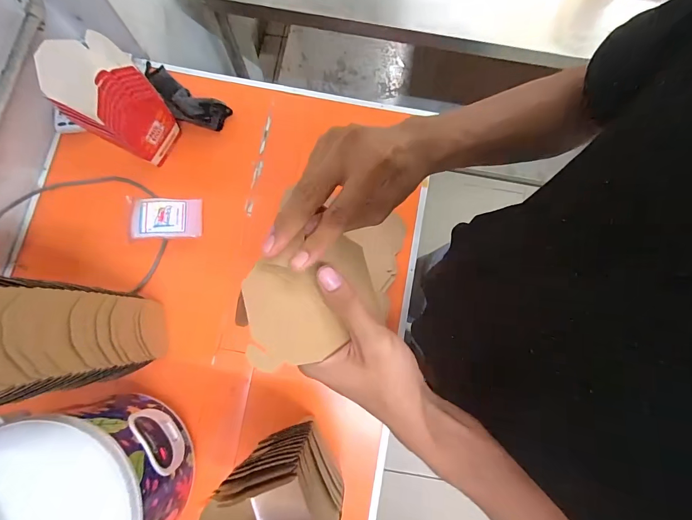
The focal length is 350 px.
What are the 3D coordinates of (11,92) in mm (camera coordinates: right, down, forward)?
(-572, -285, 607)

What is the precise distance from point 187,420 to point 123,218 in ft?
1.327

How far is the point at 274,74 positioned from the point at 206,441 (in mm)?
1411

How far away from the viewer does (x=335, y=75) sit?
156.1 centimetres

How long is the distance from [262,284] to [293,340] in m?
0.047

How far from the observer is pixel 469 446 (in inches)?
11.16

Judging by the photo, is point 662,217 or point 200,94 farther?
point 200,94

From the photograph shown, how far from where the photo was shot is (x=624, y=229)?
1.300 feet

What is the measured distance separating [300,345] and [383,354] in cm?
6.0

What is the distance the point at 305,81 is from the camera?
155.5cm

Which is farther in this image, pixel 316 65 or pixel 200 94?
pixel 316 65

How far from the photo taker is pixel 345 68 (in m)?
1.497

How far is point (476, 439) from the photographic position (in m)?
0.293

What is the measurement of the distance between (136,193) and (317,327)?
604mm

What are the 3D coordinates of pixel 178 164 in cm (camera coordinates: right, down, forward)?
(-39.0, -22.2, 82.5)

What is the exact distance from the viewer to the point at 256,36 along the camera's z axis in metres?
1.363

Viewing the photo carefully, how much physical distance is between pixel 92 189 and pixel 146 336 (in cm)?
32.4

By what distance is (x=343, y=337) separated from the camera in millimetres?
278

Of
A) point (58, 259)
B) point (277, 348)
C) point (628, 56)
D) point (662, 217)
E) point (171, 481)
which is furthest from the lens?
point (58, 259)

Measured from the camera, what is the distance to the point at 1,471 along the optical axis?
1.389 ft

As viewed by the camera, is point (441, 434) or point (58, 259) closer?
point (441, 434)

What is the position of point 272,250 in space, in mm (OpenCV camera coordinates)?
(-55, -7, 265)

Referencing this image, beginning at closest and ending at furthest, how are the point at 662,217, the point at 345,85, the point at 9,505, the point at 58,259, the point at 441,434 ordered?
the point at 441,434 < the point at 662,217 < the point at 9,505 < the point at 58,259 < the point at 345,85
